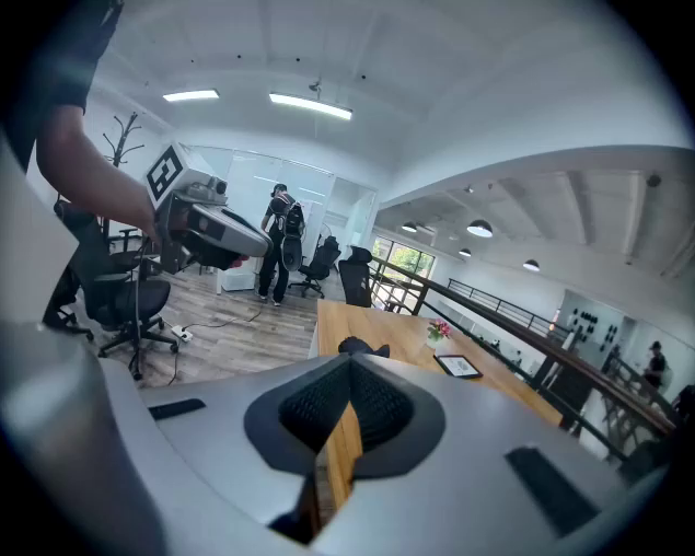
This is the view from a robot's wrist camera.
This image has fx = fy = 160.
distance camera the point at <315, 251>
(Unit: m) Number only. 3.35
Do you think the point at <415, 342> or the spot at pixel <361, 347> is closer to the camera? spot at pixel <361, 347>
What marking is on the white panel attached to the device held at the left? A black and white square marker
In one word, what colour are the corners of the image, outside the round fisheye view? Black
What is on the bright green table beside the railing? The table is not green but light brown wood, and it has pink flowers in a white container and a dark-framed tablet or sign on it.
